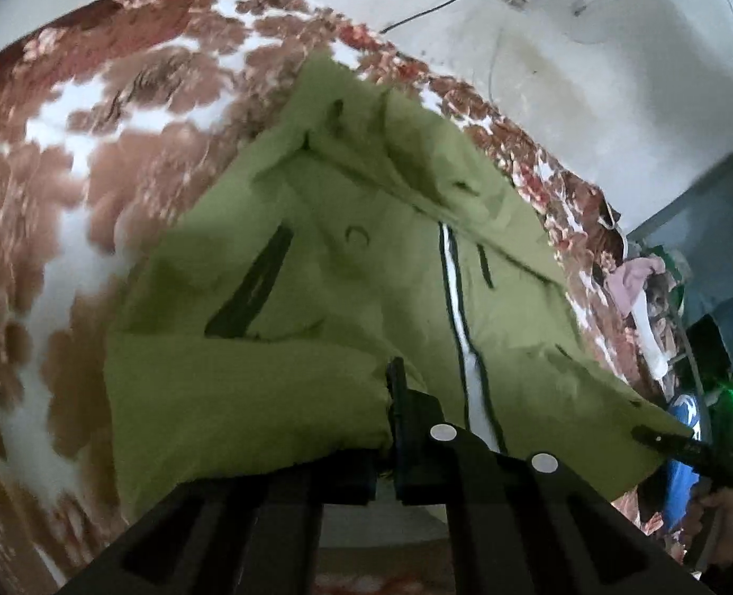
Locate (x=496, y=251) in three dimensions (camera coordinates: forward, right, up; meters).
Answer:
(0.516, 0.219, 0.078)

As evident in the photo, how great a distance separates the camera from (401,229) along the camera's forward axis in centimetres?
40.8

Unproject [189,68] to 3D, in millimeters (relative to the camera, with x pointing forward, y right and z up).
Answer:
(345, -275, 341)

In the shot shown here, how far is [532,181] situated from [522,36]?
473mm

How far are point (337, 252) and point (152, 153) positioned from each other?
0.757 ft

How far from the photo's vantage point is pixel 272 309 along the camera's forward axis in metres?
0.252

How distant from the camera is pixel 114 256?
0.201 metres

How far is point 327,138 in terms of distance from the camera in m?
0.383

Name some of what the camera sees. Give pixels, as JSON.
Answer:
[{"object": "flowered bed cover", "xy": [60, 164]}]

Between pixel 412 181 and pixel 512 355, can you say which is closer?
pixel 512 355

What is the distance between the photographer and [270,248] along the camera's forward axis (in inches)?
10.93

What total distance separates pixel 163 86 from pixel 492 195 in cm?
57.4

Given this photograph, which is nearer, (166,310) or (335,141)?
(166,310)

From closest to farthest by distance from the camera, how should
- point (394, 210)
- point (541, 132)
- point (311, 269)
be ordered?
point (311, 269) → point (394, 210) → point (541, 132)

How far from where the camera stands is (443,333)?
1.153 feet

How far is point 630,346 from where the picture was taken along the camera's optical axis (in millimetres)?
816

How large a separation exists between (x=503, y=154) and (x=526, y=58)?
0.350 metres

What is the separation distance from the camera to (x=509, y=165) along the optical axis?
31.81 inches
